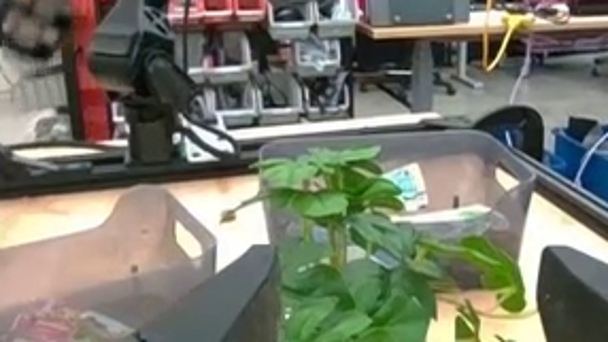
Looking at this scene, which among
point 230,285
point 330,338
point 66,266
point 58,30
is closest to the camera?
point 230,285

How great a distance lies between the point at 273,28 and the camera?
2.295m

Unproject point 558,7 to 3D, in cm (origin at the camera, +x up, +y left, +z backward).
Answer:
(63.1, -98.0, -257.9)

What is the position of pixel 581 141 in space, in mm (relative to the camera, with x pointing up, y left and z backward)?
(130, -1208, -2917)

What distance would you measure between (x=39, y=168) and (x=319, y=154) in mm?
449

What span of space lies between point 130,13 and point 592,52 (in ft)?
13.843

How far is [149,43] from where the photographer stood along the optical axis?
0.697 m

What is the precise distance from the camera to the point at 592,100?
3.499 m

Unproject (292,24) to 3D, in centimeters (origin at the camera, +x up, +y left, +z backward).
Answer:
(49.0, 3.6, -229.0)

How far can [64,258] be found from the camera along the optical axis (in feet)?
1.602

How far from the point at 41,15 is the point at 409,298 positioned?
0.373 metres

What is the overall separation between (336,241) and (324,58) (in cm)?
206.2

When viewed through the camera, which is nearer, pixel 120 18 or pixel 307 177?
pixel 307 177

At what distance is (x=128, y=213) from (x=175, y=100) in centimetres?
24.8

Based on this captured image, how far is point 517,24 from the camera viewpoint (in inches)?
90.67

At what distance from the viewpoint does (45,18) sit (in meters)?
0.535

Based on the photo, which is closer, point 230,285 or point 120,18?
point 230,285

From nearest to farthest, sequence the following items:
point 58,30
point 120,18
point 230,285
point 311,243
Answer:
point 230,285, point 311,243, point 58,30, point 120,18

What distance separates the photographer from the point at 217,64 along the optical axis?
2.383 metres

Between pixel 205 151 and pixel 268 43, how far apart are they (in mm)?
1670

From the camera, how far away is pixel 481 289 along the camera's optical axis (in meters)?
0.408

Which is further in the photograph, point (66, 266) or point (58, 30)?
point (58, 30)

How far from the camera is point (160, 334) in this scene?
7.5 centimetres
